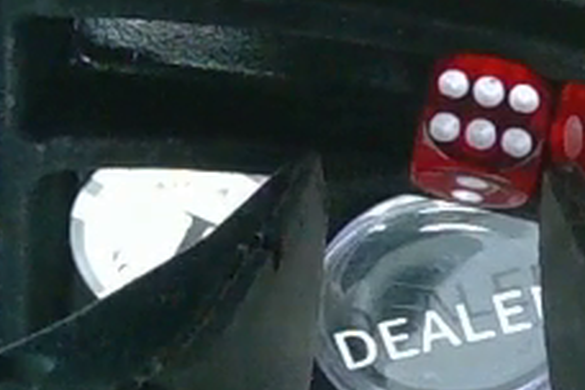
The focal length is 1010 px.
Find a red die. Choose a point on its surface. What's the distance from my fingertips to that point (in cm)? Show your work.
Where the fingertips would meet: pixel (429, 182), depth ≈ 14.9 cm
Red die: pixel (481, 139), depth ≈ 13.9 cm
Ahead = object depth - fingertip depth = 13.9 - 14.9 = -1.0 cm
Right of the fingertips ≈ 0.7 cm
Down from the fingertips ≈ -0.7 cm
Total distance = √(ahead² + right² + down²) = √((-1.0)² + 0.7² + (-0.7)²) = 1.4 cm
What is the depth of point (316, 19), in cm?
14.3
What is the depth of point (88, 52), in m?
0.153
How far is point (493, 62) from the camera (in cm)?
14.3
